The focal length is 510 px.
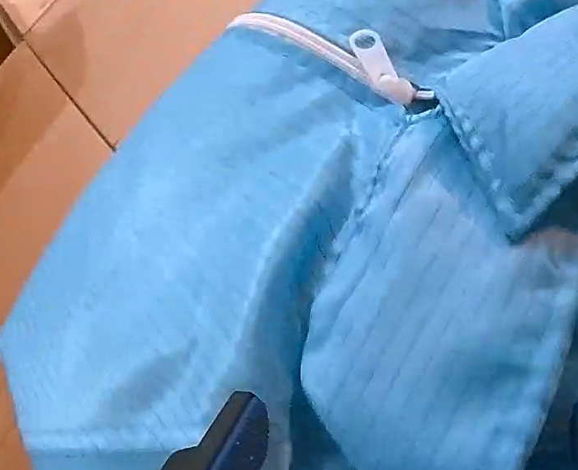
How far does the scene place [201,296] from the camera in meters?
0.14

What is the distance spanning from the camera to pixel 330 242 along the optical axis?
13.9 cm

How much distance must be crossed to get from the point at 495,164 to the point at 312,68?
79 millimetres

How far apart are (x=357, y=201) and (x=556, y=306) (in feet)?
0.20

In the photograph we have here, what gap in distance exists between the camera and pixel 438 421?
104 millimetres

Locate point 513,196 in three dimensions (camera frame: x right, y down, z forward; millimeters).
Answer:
(55, -10, 116)

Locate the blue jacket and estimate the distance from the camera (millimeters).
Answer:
(428, 230), 123 millimeters

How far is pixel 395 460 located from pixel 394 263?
0.05m

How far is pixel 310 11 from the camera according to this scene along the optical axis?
7.34 inches

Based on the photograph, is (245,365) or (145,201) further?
(145,201)

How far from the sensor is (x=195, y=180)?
170 mm

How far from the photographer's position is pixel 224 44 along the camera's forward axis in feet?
0.66

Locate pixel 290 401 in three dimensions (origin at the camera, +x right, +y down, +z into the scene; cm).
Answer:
(-0.1, 4.3, 12.8)

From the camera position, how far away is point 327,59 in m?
0.17

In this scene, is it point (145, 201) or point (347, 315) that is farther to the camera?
point (145, 201)

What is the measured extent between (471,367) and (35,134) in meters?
0.35

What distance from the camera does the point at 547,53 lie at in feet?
0.42

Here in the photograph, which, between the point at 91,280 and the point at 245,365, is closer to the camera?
the point at 245,365
